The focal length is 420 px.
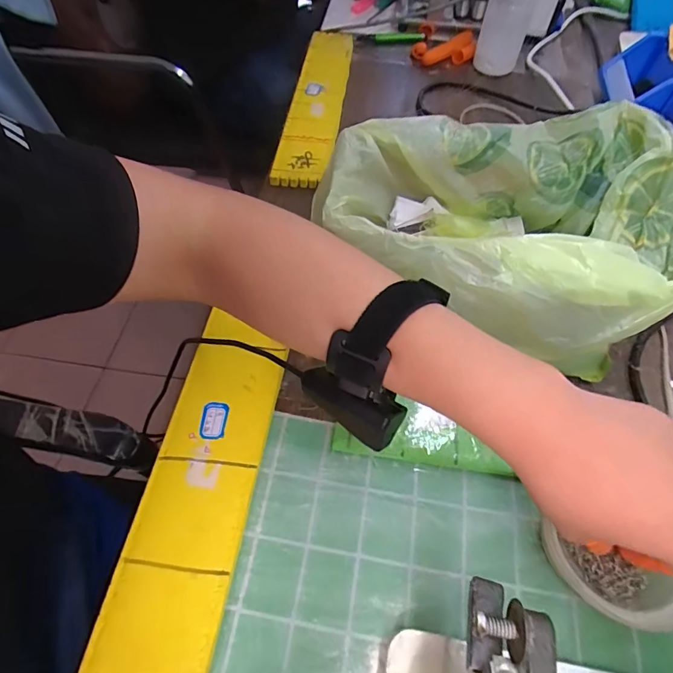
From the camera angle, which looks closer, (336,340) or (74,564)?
(336,340)

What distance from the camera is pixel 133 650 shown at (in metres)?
0.275

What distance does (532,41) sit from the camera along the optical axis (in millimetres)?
668

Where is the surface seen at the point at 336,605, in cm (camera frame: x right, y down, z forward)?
(0.0, 18.9, 29.7)

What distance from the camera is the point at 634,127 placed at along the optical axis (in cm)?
37.9

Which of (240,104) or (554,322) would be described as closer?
(554,322)

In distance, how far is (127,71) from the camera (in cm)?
75.0

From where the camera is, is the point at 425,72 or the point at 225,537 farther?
the point at 425,72

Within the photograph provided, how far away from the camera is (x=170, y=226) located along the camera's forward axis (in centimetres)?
22.4

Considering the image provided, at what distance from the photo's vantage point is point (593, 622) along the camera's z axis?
0.292m

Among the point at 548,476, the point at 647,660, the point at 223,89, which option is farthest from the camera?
the point at 223,89

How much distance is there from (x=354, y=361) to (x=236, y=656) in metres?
0.217

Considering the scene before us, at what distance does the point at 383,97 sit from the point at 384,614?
685 mm

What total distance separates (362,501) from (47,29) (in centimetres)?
91.0

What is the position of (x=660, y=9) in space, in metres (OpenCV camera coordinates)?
(0.537, -0.541, 0.704)

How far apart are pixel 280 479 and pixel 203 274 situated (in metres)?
0.178

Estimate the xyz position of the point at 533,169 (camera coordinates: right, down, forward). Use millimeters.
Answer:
(174, -148, 376)

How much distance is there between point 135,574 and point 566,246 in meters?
0.392

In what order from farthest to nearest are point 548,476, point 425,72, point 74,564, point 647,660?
1. point 425,72
2. point 74,564
3. point 647,660
4. point 548,476

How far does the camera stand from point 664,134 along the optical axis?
34.4cm

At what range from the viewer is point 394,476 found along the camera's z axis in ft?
1.115

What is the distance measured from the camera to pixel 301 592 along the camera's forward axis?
30.2 centimetres

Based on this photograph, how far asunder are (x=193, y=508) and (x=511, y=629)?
0.227m
